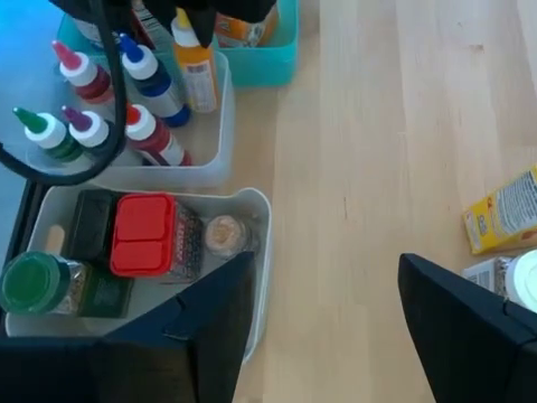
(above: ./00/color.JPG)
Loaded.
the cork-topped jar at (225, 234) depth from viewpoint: 12.0 in.
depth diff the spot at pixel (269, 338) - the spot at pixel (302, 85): -3.3 in.
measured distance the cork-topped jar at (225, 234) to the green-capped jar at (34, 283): 5.4 in.
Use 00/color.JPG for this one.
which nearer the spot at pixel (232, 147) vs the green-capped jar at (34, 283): The green-capped jar at (34, 283).
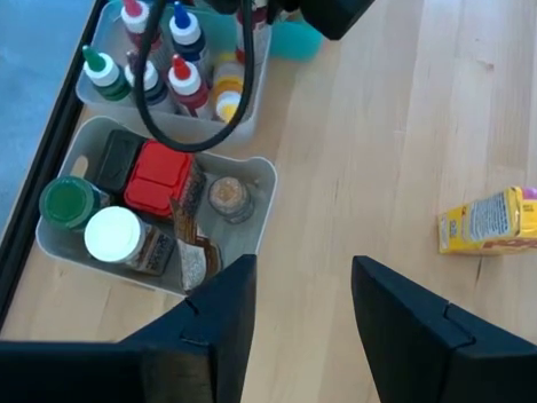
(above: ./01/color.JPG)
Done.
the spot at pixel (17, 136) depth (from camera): 52.8 in.
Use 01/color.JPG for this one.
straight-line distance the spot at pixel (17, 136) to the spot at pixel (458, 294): 59.2 in.
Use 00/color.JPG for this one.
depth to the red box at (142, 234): 11.4 in.
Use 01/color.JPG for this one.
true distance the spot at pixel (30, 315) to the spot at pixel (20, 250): 2.7 in.
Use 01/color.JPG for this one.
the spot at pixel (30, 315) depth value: 15.1 in.
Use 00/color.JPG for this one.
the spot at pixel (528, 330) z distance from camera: 2.3 in.
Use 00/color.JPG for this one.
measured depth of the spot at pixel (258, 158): 15.4 in.
